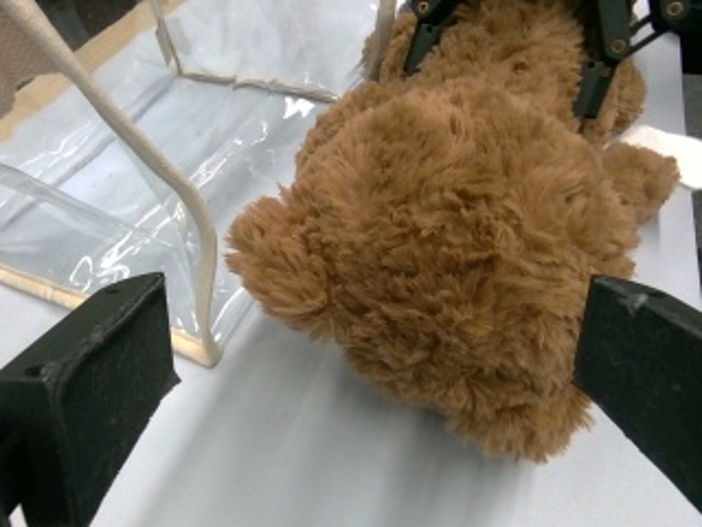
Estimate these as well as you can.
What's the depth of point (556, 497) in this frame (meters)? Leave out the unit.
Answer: 0.199
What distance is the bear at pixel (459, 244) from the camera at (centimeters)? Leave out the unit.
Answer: 14.0
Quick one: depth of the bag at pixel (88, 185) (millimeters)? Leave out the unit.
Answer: 339
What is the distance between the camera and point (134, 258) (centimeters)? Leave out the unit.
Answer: 29.3
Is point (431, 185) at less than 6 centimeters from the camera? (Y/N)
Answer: N.
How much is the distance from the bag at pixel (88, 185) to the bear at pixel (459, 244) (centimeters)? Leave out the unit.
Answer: 30.3
